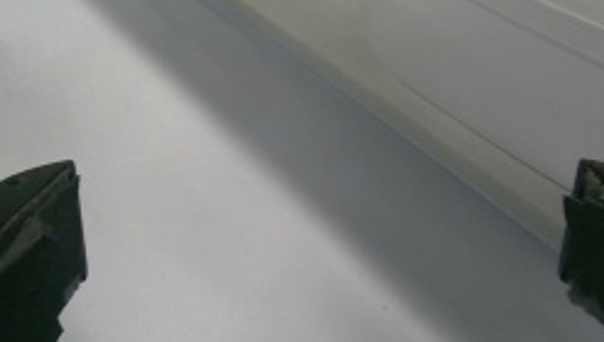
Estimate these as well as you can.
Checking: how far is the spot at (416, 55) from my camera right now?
Roughly 17.4 cm

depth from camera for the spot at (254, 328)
Roughly 16.5 cm

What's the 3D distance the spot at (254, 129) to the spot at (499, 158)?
Roughly 8.9 cm

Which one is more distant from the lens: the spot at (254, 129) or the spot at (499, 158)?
The spot at (254, 129)

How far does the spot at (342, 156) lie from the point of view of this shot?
Roughly 19.7 cm

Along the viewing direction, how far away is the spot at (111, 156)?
Roughly 20.3 cm

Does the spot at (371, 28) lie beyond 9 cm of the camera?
Yes

